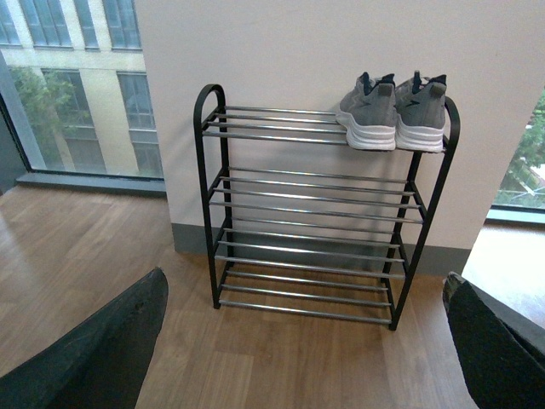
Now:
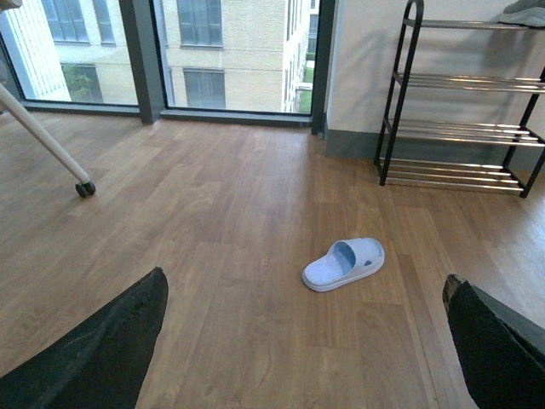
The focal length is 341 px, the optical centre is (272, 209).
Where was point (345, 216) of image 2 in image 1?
hidden
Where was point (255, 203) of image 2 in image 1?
hidden
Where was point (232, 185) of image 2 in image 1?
hidden
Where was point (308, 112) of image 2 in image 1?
hidden
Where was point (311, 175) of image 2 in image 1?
hidden
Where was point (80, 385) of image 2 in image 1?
on the gripper
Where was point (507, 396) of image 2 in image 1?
on the gripper
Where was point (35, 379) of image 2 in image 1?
on the gripper
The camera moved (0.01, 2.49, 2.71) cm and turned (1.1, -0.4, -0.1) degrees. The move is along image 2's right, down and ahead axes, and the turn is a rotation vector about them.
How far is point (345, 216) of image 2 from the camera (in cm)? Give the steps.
Match in image 1: hidden, so can't triangulate
Estimated depth ~ 103.7 cm
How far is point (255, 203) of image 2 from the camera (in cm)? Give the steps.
Match in image 1: hidden, so can't triangulate
Estimated depth ~ 110.3 cm
